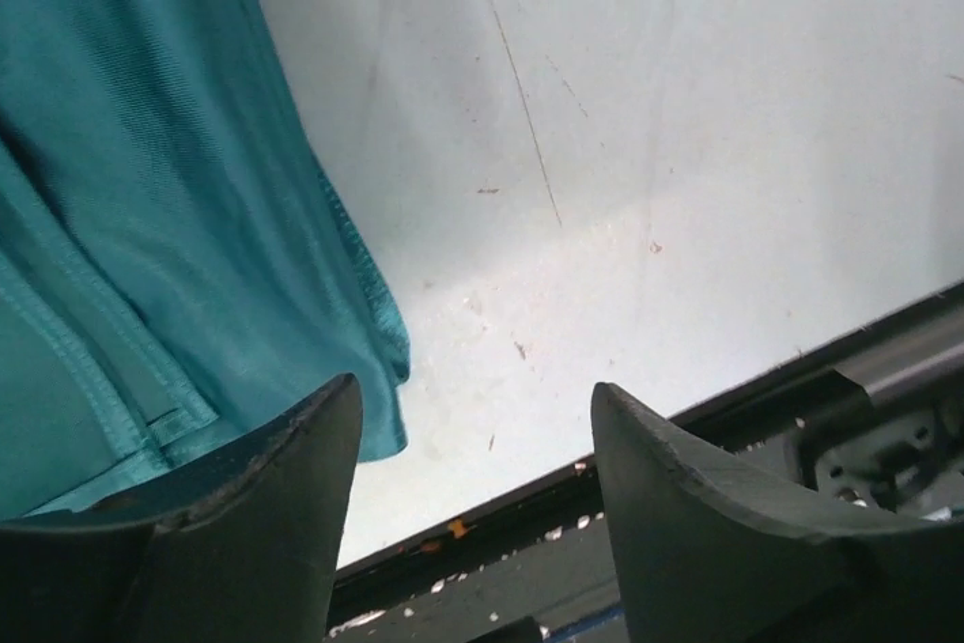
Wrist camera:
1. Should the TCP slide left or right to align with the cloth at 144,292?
Left, no doubt.
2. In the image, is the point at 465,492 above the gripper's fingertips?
No.
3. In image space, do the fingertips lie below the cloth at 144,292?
Yes.
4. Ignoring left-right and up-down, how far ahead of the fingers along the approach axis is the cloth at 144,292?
Close to 3.7 centimeters.
